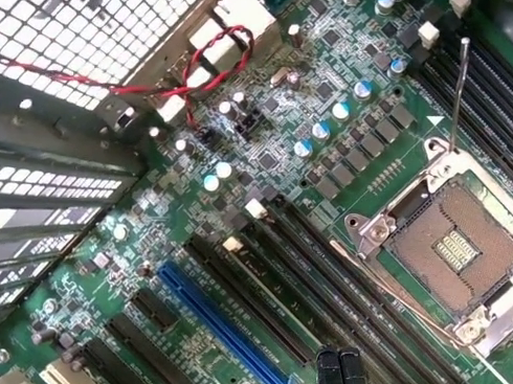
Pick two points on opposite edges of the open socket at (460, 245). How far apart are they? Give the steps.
Real size: about 6.4 cm
Endpoints: (421, 282), (512, 197)
Size in the image = sqrt((512 - 421)^2 + (282 - 197)^2) = 125 px
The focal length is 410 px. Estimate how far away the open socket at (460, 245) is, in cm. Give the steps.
Distance = focal length * real size / size in the image = 410 * 6.4 / 125 = 21.0 cm
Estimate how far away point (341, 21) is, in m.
0.208
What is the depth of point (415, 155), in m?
0.211
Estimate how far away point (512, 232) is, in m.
0.212
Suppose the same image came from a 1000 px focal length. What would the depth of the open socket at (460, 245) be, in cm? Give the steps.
Distance = focal length * real size / size in the image = 1000 * 6.4 / 125 = 51.2 cm
